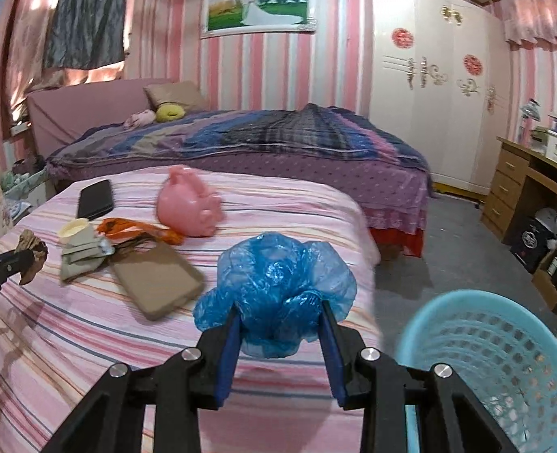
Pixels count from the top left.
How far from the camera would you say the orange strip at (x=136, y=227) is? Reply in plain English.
Depth: 297 millimeters.
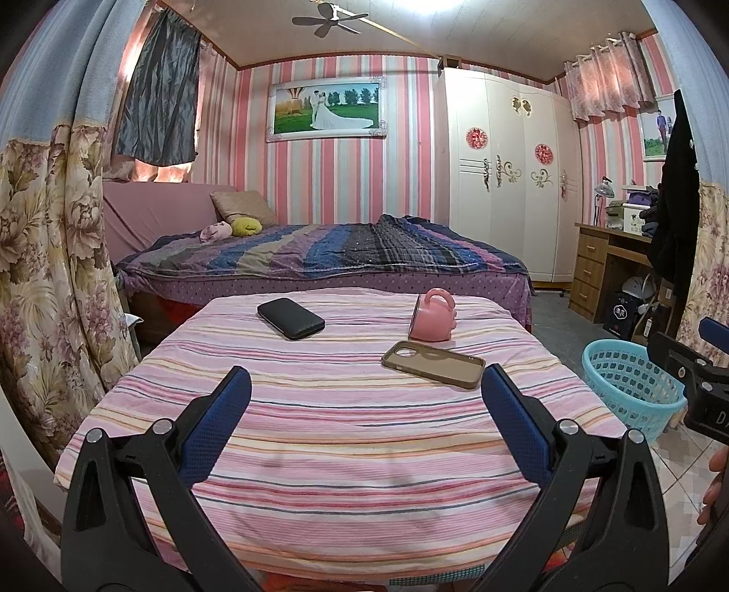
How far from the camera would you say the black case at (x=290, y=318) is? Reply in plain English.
Depth: 532 millimeters.
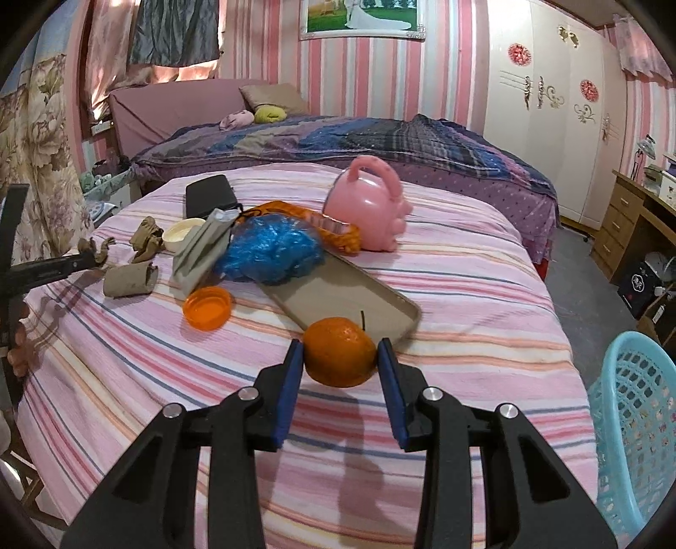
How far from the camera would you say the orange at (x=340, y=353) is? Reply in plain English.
Depth: 115 millimeters.
